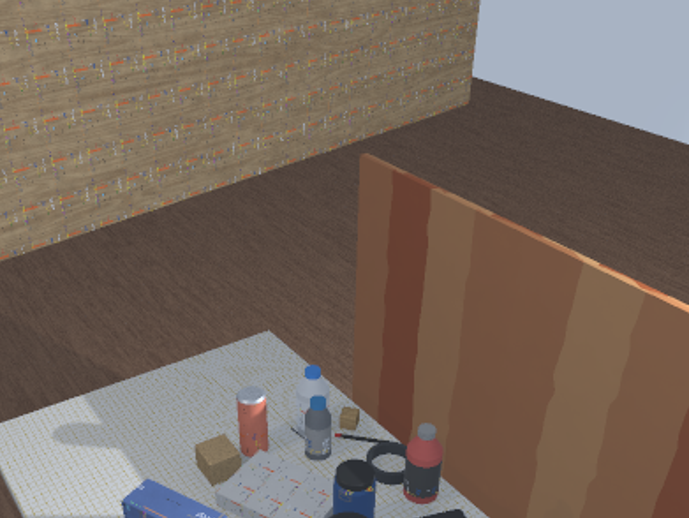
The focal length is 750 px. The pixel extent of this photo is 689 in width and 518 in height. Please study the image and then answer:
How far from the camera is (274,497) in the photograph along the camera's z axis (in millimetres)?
1235

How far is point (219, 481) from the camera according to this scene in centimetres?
130.6

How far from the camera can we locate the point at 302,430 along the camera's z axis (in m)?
1.425

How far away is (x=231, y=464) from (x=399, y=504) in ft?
1.005

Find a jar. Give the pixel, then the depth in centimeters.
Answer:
(355, 488), 113.9 centimeters

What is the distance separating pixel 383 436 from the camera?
56.45 inches

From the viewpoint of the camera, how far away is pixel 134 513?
1.144 metres

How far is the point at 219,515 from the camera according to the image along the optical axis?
44.28 inches

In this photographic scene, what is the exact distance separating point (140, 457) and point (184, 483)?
116 millimetres

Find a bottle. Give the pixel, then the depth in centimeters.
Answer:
(318, 430), 133.3 centimeters

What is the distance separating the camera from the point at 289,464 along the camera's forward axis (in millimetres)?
1310

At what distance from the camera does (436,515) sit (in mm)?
1236

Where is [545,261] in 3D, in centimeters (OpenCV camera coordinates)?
(36.2, 1.1, 136.5)

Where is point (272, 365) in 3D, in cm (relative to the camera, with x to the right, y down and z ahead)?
(-15.9, 24.1, 164.2)
